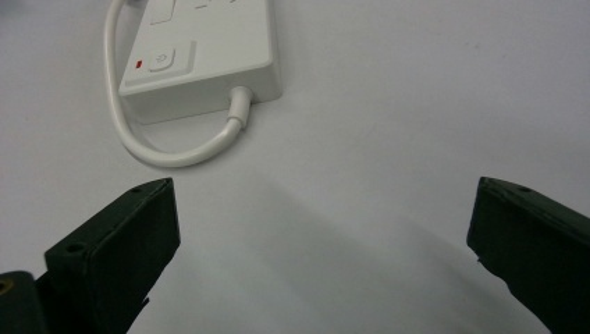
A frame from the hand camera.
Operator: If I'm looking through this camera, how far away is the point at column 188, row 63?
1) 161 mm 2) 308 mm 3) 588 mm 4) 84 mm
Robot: 1
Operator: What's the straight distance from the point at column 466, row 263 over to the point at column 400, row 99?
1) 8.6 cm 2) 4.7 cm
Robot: 1
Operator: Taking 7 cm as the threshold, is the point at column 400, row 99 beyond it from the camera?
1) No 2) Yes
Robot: 2
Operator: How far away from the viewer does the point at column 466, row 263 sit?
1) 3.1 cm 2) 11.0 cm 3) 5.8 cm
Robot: 2
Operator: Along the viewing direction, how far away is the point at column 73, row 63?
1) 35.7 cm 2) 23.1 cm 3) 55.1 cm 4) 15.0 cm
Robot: 2
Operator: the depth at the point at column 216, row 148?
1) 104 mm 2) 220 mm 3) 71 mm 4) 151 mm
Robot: 4
